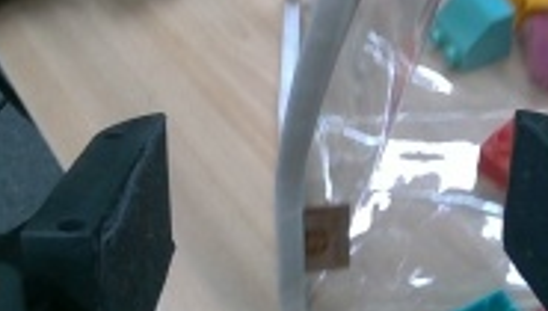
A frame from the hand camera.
### Tell me the distance between the camera and pixel (436, 300). No need to be exact. Write numbers in words.
two hundred sixty-four millimetres

### Hey, which is nearer the camera, pixel (214, 19) or pixel (493, 211)?
pixel (493, 211)

### Give me the range from the camera to pixel (288, 202). No need to be exact. Write numbers in words.
two hundred twenty-nine millimetres

### Estimate how far from the lens pixel (490, 288) is. No need to be exact. Write numbers in words.
two hundred sixty-three millimetres

### Estimate depth: pixel (469, 131). No need to be exact. Write numbers in words.
three hundred ten millimetres

### What's the depth of pixel (69, 161) in this frame? No need to be exact. Write numbers in words.
three hundred forty-two millimetres

### What's the as-the-crow-flies distance from pixel (490, 288) to pixel (493, 211)? No need to be exact. Write numbers in words.
thirty-six millimetres

